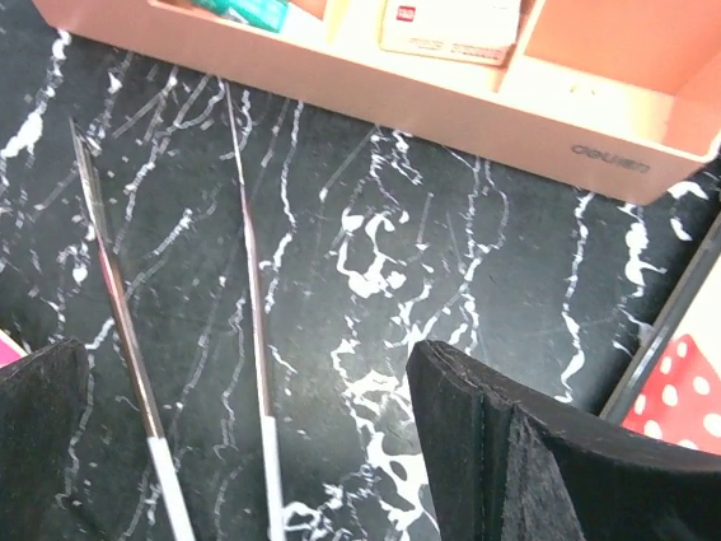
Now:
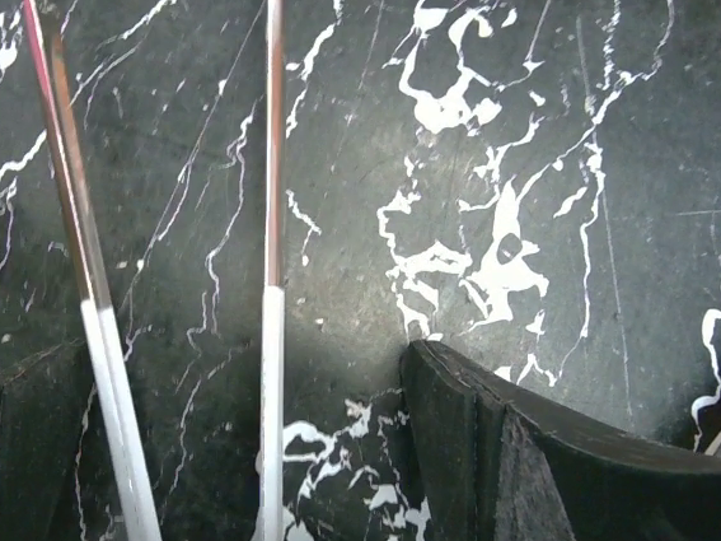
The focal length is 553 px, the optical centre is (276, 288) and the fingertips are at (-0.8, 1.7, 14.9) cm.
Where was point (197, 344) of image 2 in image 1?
[222, 455]
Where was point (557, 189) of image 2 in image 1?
[448, 326]
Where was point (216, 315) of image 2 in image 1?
[233, 435]
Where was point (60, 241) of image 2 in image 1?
[124, 394]
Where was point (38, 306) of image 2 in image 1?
[114, 440]
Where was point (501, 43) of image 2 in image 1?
[401, 234]
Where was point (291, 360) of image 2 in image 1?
[285, 460]
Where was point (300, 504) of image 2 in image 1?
out of view
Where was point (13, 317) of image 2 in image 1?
[97, 450]
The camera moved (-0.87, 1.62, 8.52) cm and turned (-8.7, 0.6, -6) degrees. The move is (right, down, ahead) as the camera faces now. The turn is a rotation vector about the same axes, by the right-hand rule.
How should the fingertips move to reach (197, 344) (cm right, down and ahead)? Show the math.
In image 1: (222, 455)
Lens distortion: small, but the shift is too small to rely on once the turn is undone
Depth: about 15.7 cm
Right of the camera = (x - centre x) * depth / focal length = (197 - 276) * 15.7 / 553 = -2.2 cm
Down from the camera = (y - centre y) * depth / focal length = (344 - 288) * 15.7 / 553 = 1.6 cm
Offset = (right, down, depth) - fingertips = (-2.2, 1.6, 15.7) - (-0.8, 1.7, 14.9) = (-1.4, -0.1, 0.8) cm
Between the fingers? maybe
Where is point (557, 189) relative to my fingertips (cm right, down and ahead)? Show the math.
In image 1: (448, 326)
Lens distortion: small
Corrected for the turn = (448, 326) rotated by (8.7, -0.6, 6) degrees = (441, 259)
Disparity in x = 441 - 557 = -116 px
Pixels from centre = 441 - 276 = 165 px
Depth = (focal length * move right - pixels from centre * move ahead) / disparity = (553 * (-0.87) - 165 * 8.52) / (-116) = (-481.11 - 1405.8) / (-116) = -1886.91 / (-116) = 16.3 cm
Right of the camera = (x - centre x) * depth / focal length = (557 - 276) * 16.3 / 553 = 8.3 cm
Down from the camera = (y - centre y) * depth / focal length = (189 - 288) * 16.3 / 553 = -2.9 cm
Offset = (right, down, depth) - fingertips = (8.3, -2.9, 16.3) - (-0.8, 1.7, 14.9) = (9.1, -4.6, 1.4) cm
Between the fingers? no
